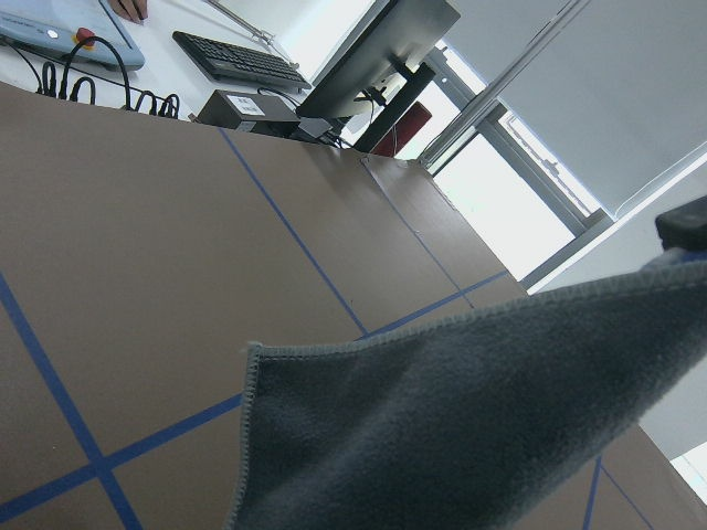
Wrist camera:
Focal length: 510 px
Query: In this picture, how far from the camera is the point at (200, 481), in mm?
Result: 396
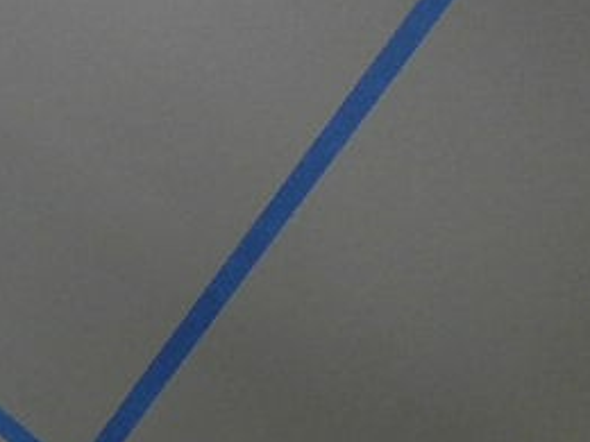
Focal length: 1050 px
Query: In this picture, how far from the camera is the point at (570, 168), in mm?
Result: 397
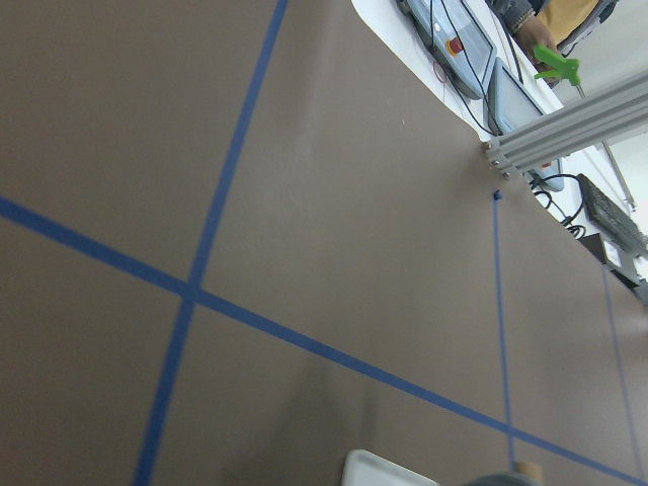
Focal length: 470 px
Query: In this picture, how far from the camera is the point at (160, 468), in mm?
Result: 271
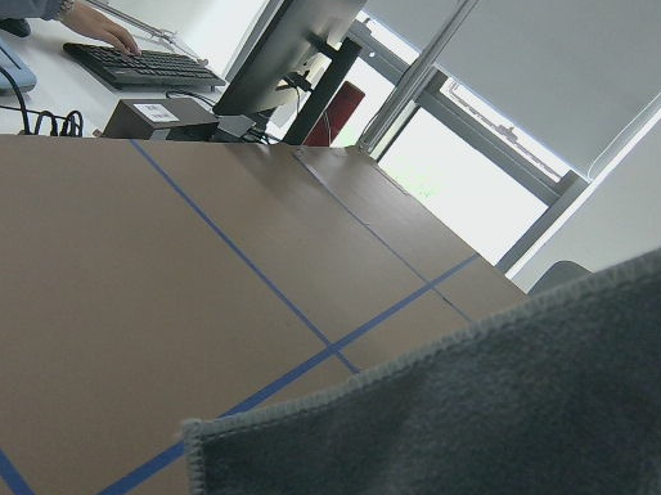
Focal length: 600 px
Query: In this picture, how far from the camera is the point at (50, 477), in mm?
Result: 379
